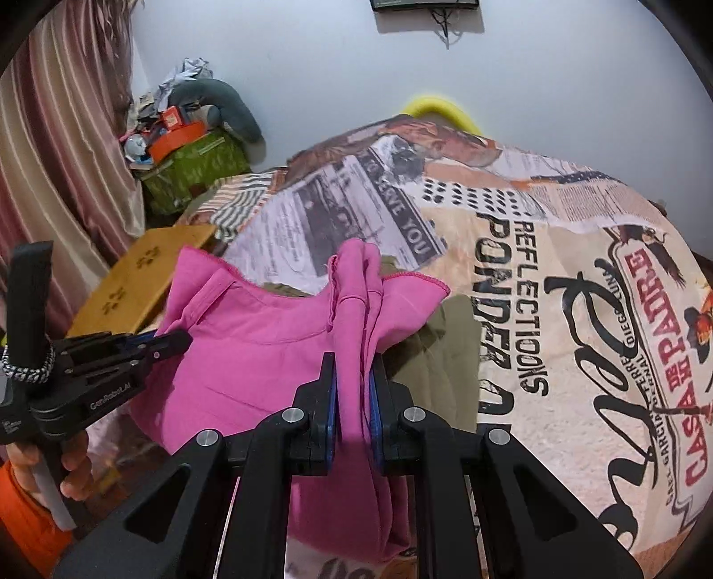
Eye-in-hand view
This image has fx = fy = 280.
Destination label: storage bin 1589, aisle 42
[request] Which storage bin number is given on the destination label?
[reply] Storage bin 1589.
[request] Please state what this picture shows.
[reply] The picture shows a pink garment held up by a black gripper above a surface covered with newspaper-print fabric.
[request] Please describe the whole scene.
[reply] A black gripper holds a pink garment in front of an olive-coloured cloth, over a surface covered with newspaper-print fabric. On the left, a hand in an orange sleeve holds another black device, near a yellowish-brown wooden object and a green container piled with items. Striped curtains hang on the left, and a pale wall stands behind.
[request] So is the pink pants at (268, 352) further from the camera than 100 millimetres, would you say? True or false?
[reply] True
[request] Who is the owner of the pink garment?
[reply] The photo cannot show that.
